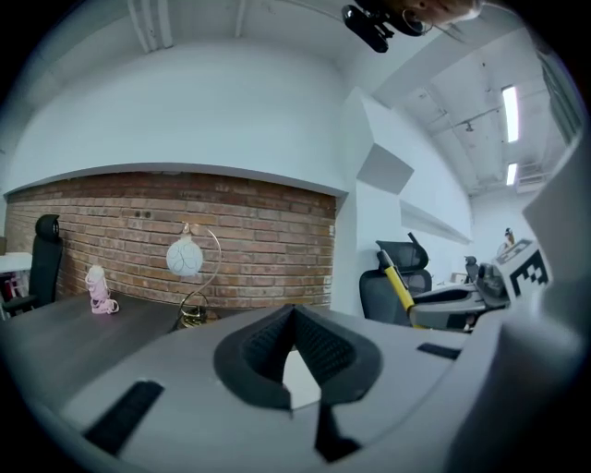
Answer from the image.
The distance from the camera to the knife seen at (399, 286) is 0.163 m.
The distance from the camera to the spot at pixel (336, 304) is 0.755 m.
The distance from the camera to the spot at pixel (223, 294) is 0.622 m.
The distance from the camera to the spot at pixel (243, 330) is 0.060 m.
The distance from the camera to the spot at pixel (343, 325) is 0.063 m.
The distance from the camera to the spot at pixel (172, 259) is 0.371 m.
